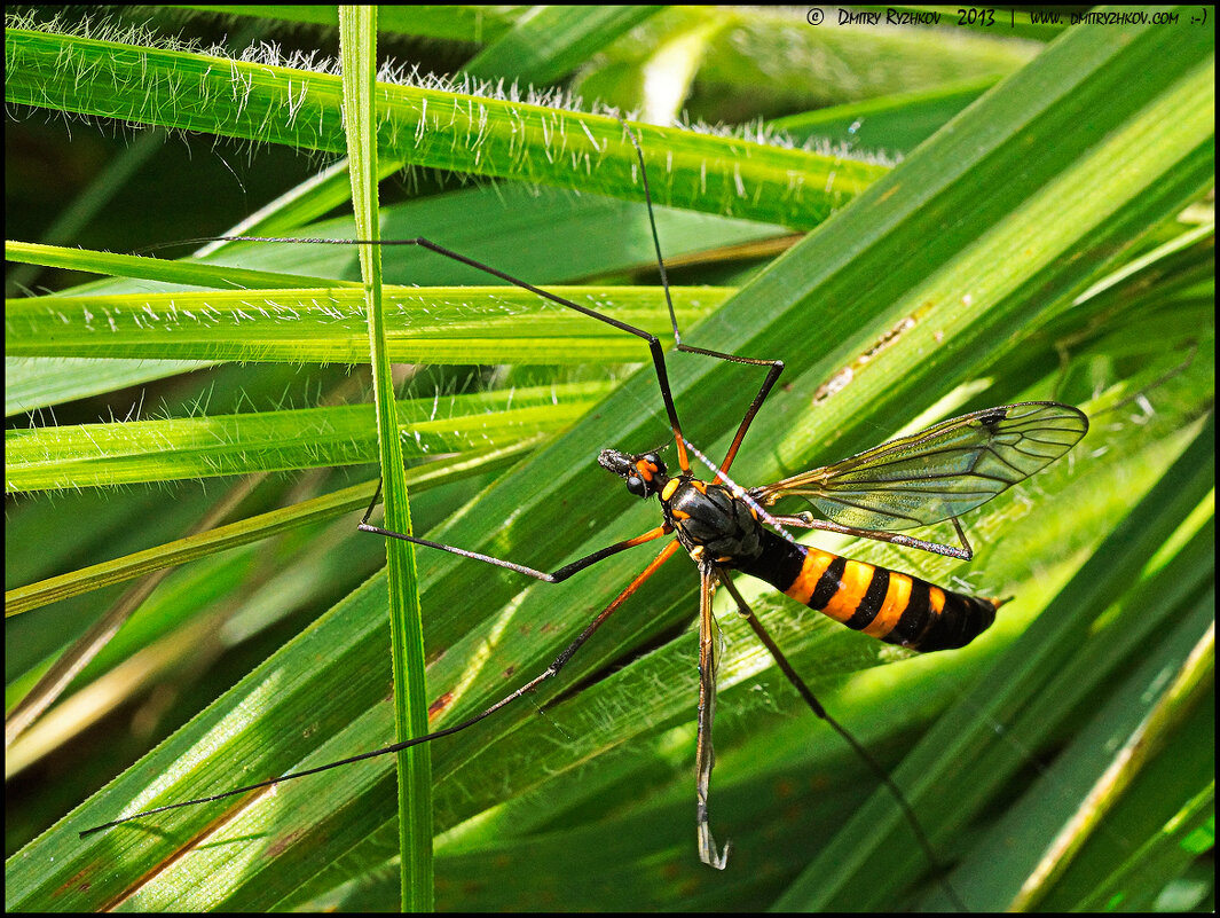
Does the crane fly located at (762, 535) have a width larger than 70 millimetres? Answer yes or no.
No.
Give me the depth of the crane fly located at (762, 535).
47 millimetres.
